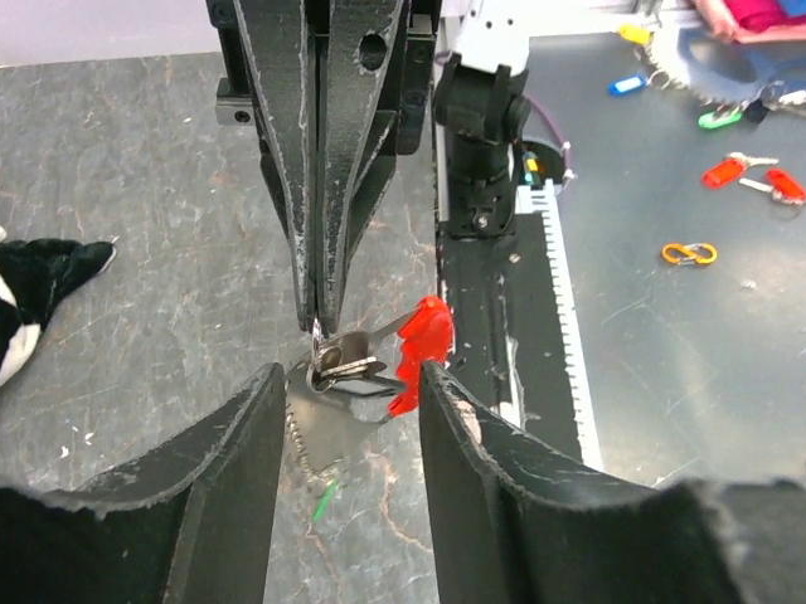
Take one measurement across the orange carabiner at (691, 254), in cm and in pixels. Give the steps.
Physical size ≈ 5.4 cm
Opposite edges: (661, 254), (717, 254)
Apparent size = 717 - 661 = 56 px
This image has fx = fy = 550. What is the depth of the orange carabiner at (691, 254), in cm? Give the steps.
Depth = focal length × physical size / apparent size = 550 × 5.4 / 56 = 53.0 cm
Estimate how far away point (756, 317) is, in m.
0.50
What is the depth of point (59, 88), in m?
0.80
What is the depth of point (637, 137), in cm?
63.2
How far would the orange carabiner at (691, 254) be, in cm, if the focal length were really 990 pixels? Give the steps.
Depth = focal length × physical size / apparent size = 990 × 5.4 / 56 = 95.5 cm
